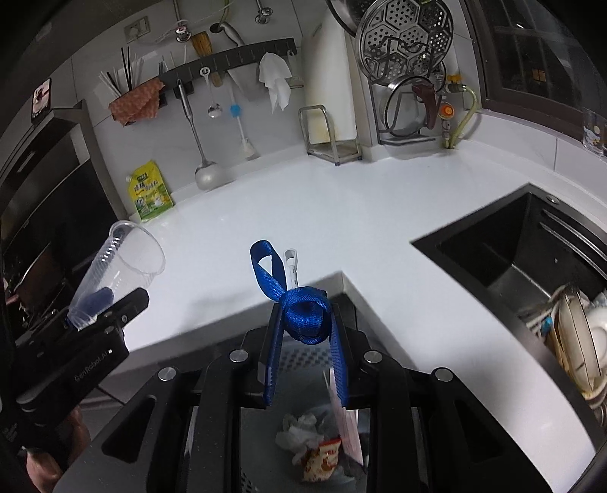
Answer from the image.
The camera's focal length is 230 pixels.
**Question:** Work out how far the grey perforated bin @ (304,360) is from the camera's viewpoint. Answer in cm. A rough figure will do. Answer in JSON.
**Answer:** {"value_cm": 32}

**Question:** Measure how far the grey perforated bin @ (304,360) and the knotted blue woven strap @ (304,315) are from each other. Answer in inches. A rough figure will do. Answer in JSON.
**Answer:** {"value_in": 10}

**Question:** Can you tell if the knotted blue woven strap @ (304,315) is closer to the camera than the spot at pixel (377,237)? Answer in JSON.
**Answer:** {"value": true}

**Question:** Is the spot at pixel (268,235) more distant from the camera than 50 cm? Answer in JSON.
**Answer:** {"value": false}

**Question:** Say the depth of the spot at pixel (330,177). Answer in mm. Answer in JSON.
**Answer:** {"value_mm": 517}

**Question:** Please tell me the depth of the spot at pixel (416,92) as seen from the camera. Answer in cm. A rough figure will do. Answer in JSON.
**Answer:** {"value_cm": 38}

